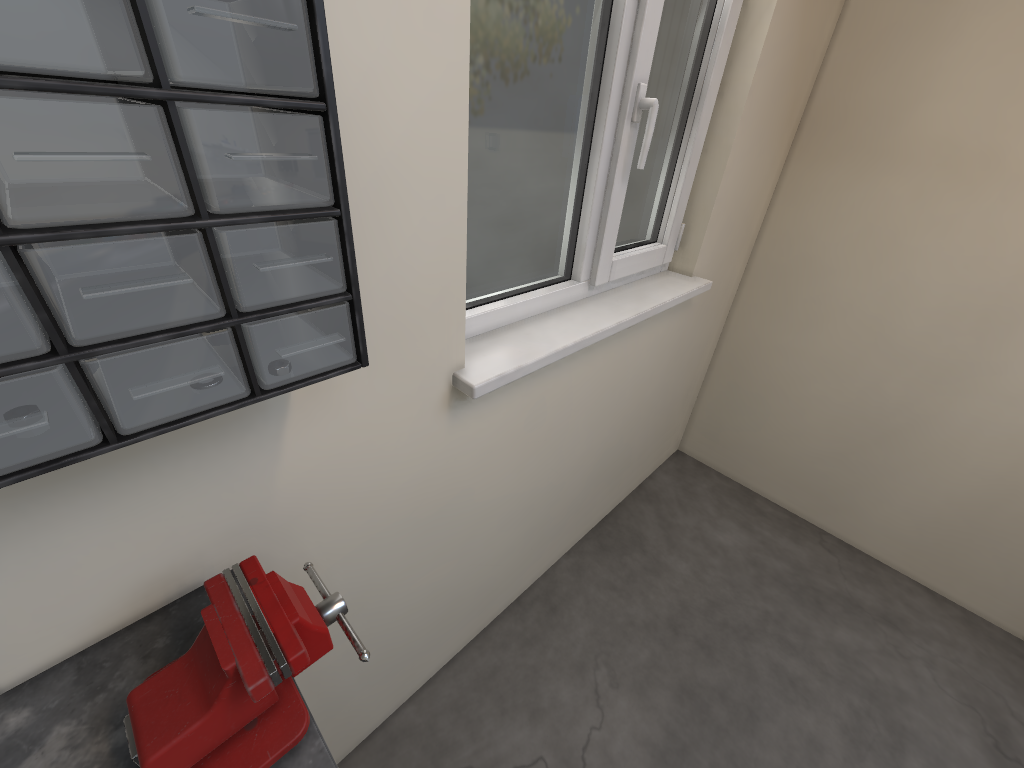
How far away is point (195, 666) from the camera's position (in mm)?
431

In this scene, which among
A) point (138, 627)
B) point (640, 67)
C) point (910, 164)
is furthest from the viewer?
point (910, 164)

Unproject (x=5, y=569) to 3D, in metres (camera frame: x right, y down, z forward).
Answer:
(-0.505, 0.185, 0.421)

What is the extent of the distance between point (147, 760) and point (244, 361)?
369 millimetres

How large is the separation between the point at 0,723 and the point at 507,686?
3.626 ft

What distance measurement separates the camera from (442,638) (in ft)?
3.931

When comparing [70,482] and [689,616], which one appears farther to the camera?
[689,616]

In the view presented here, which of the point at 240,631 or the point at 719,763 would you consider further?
the point at 719,763

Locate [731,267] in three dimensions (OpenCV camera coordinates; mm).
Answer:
(831, -441, 1596)

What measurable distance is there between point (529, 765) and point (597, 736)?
7.95 inches

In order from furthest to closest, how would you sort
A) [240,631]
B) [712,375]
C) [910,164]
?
[712,375] > [910,164] > [240,631]

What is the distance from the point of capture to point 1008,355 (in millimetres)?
1286

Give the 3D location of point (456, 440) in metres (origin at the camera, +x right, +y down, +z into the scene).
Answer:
(-0.112, 0.114, 0.851)

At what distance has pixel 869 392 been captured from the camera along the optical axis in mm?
1564

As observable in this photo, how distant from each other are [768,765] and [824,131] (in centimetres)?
192.8

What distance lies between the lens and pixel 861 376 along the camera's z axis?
1565mm

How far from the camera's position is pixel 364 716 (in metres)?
1.071

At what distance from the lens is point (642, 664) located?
1330mm

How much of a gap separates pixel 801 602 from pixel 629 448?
0.821 m

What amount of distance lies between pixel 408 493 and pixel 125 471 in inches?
17.13

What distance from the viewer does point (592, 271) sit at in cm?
108.1

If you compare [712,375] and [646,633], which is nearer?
[646,633]

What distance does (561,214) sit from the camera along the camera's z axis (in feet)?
11.317
